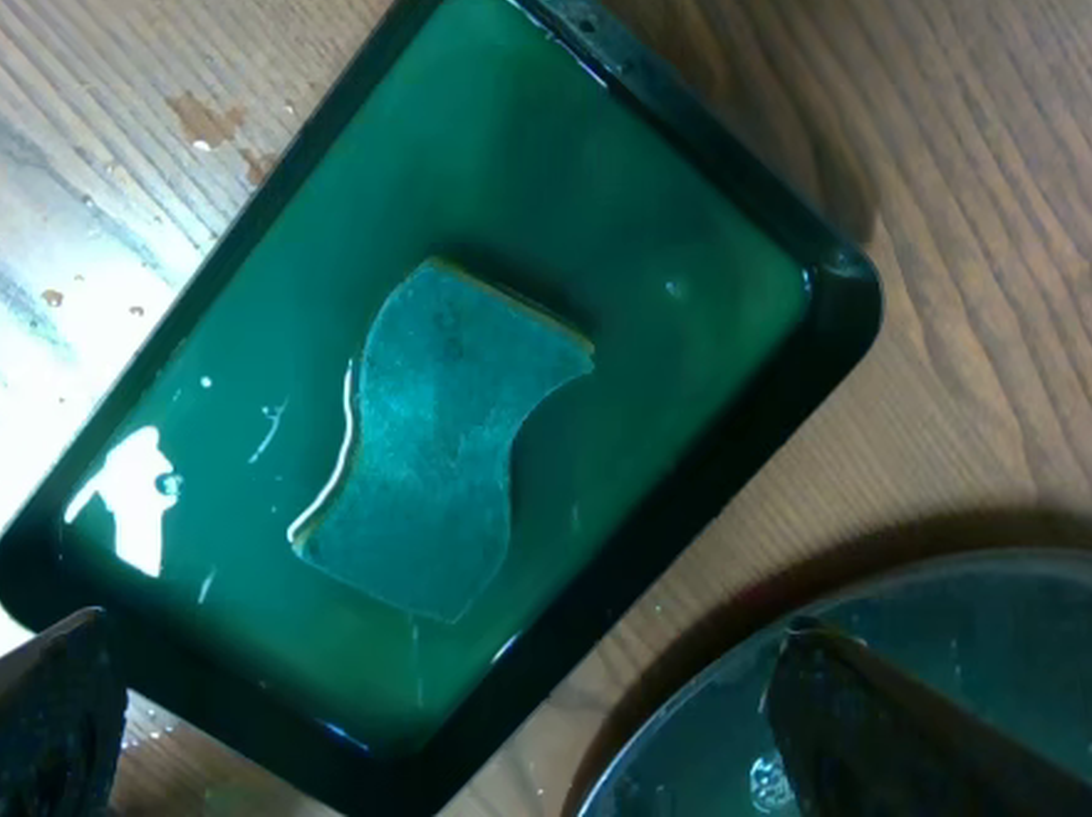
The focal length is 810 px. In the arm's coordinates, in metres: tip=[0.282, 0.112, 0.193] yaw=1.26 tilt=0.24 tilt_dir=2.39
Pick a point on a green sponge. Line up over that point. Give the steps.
Green sponge: at (469, 357)
Spot straight below the gripper: (389, 346)
Error right in the picture ≈ 0.026 m
Error up in the picture ≈ -0.003 m
Picture right, in the arm's axes = (cos(yaw), sin(yaw)) = (cos(1.26), sin(1.26)) = (0.306, 0.952)
Picture up, in the arm's axes = (-sin(yaw), cos(yaw)) = (-0.952, 0.306)
Move = error right × picture right + error up × picture up = 0.026 × (0.306, 0.952) + (-0.003) × (-0.952, 0.306) = (0.011, 0.024) m
Goal = tip + move = (0.282, 0.112) + (0.011, 0.024) = (0.293, 0.136) m
Distance to move = √(0.011² + 0.024²) = 0.026 m
Already lined up (within 0.02 m)? 0.026 ≥ 0.02, so no
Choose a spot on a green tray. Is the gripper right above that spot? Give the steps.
Green tray: at (506, 149)
Spot straight below the gripper: (389, 346)
Error right in the picture ≈ 0.041 m
Error up in the picture ≈ 0.065 m
Picture right, in the arm's axes = (cos(yaw), sin(yaw)) = (cos(1.26), sin(1.26)) = (0.306, 0.952)
Picture up, in the arm's axes = (-sin(yaw), cos(yaw)) = (-0.952, 0.306)
Move = error right × picture right + error up × picture up = 0.041 × (0.306, 0.952) + 0.065 × (-0.952, 0.306) = (-0.049, 0.059) m
Goal = tip + move = (0.282, 0.112) + (-0.049, 0.059) = (0.233, 0.171) m
Distance to move = √((-0.049)² + 0.059²) = 0.077 m
Lined up (within 0.02 m)? 0.077 ≥ 0.02, so no
